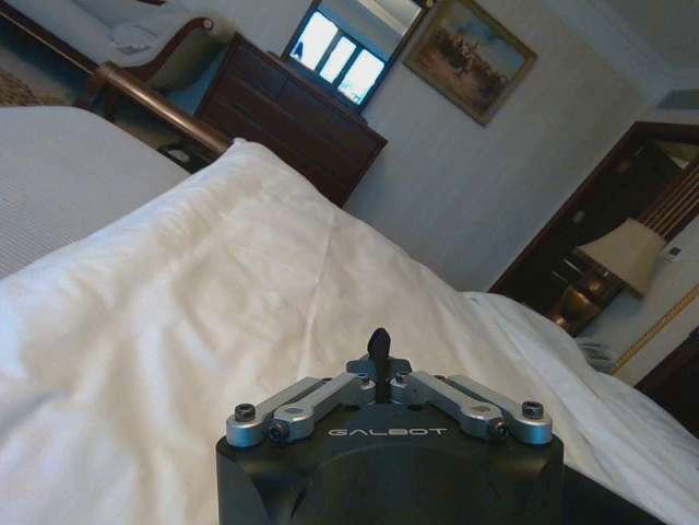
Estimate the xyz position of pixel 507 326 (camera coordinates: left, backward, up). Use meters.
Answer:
(-0.532, -1.480, -0.198)

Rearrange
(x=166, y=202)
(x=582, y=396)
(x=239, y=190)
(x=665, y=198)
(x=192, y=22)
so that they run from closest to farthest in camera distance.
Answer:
(x=166, y=202), (x=239, y=190), (x=582, y=396), (x=192, y=22), (x=665, y=198)

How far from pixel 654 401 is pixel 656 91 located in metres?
2.528

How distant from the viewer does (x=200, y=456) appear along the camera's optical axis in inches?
13.97

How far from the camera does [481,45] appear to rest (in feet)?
10.242

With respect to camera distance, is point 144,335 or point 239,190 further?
point 239,190

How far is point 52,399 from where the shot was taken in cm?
31.7

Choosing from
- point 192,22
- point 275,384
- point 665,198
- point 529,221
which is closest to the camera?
point 275,384

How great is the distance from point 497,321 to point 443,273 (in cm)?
229.5

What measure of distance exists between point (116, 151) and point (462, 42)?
274.8 centimetres

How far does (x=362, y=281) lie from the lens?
961 mm

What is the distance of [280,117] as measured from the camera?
2804 mm

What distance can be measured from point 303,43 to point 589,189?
247.5cm

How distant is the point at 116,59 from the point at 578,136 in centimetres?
329.2

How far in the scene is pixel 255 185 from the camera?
42.76 inches

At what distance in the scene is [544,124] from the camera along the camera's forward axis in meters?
3.356

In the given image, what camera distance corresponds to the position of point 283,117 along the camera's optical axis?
2.805 m

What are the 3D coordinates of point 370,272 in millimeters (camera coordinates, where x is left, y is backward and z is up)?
(-46, -1054, -10)

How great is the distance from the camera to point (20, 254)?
667 millimetres

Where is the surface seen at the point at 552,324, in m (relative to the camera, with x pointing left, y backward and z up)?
(-0.808, -1.739, -0.224)

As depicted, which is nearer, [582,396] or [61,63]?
[582,396]

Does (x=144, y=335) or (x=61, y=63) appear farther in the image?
(x=61, y=63)

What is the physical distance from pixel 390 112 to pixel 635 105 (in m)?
1.911
